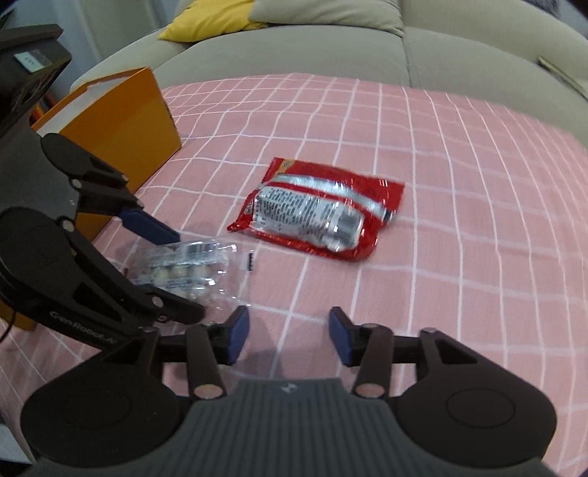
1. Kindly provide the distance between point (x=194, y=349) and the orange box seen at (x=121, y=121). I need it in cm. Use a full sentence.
Measured point to point, point (x=194, y=349) and the orange box seen at (x=121, y=121) are 25 cm apart.
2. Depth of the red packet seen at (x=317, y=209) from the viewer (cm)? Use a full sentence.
The estimated depth of the red packet seen at (x=317, y=209) from the camera is 19 cm.
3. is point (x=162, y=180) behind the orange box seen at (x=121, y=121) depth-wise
Yes
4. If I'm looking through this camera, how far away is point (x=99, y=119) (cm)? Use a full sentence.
From the viewpoint of this photo, point (x=99, y=119) is 19 cm away.
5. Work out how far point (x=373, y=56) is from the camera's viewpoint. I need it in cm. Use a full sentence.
The distance from the camera to point (x=373, y=56) is 45 cm.
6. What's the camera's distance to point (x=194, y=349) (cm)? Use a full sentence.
Point (x=194, y=349) lies at roughly 8 cm from the camera.
